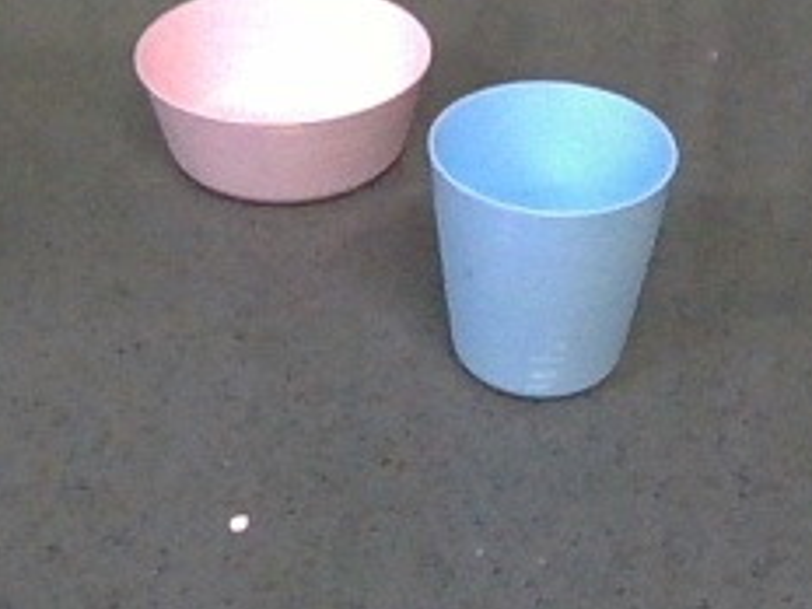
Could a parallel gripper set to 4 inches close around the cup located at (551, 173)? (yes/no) yes
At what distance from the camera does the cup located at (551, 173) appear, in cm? 47.9 centimetres
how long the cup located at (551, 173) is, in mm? 104 millimetres
